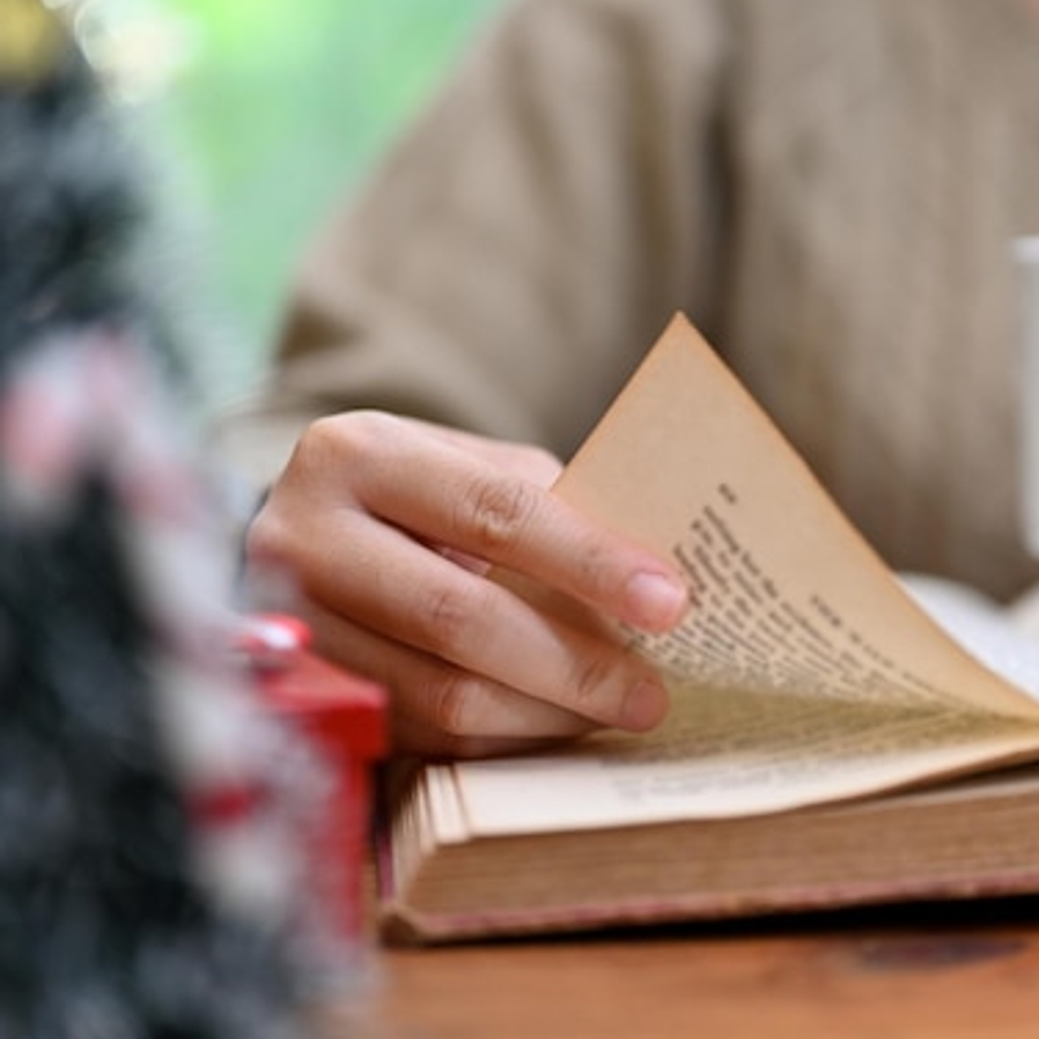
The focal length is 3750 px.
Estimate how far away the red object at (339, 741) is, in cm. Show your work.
Edges: (254, 615), (360, 937)
True size: about 6.0 cm
Size in the image = sqrt((360 - 254)^2 + (937 - 615)^2) = 339 px
Distance from the camera = focal length * true size / size in the image = 3750 * 6.0 / 339 = 66.4 cm
